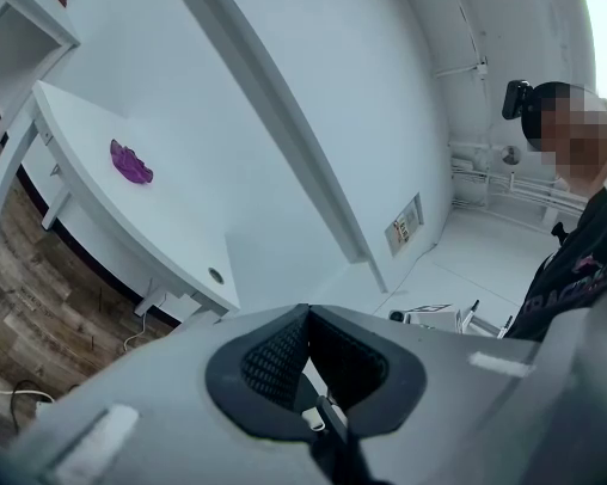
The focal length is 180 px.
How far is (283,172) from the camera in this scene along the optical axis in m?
0.97

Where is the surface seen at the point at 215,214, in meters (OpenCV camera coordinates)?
(-0.468, -0.141, 0.901)

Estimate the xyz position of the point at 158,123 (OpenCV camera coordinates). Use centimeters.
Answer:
(-68.0, -52.3, 59.1)

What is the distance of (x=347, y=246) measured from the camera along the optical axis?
1451mm

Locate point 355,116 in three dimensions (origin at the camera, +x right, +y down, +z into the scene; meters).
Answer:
(0.307, -0.732, 0.879)

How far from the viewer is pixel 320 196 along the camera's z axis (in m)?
1.14

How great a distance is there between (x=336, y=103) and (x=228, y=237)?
0.96 m

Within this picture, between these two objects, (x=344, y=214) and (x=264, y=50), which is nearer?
(x=264, y=50)

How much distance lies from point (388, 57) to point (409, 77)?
26.0cm

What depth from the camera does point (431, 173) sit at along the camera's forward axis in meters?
1.46

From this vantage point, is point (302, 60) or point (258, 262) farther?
point (258, 262)

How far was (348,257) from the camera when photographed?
151.3cm

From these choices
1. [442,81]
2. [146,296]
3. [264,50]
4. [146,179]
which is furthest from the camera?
[442,81]

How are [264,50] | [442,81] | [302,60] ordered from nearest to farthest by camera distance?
1. [264,50]
2. [302,60]
3. [442,81]

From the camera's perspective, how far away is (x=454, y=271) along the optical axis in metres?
1.63

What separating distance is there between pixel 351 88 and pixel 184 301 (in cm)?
163.9

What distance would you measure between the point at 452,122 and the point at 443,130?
0.16 meters

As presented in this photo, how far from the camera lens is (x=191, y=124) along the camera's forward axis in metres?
0.67

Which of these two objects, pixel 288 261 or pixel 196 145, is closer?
pixel 196 145

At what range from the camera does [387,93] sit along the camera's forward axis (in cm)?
90.7

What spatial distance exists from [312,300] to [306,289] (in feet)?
0.52

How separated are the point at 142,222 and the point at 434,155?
2.10 m

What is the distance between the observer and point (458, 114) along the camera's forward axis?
116.9 centimetres
